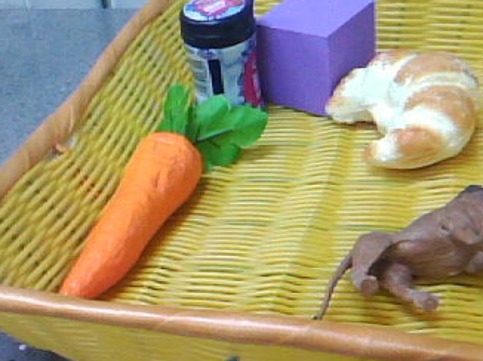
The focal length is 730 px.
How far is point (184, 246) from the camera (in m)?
0.393
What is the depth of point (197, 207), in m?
0.424
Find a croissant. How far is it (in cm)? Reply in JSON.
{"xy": [421, 96], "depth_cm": 42.8}
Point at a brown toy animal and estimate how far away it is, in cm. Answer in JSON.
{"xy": [464, 237], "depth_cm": 33.3}
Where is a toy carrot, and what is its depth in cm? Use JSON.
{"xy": [203, 136], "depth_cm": 45.0}
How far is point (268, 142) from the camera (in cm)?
48.2
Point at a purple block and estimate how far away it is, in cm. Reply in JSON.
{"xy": [319, 34], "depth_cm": 45.9}
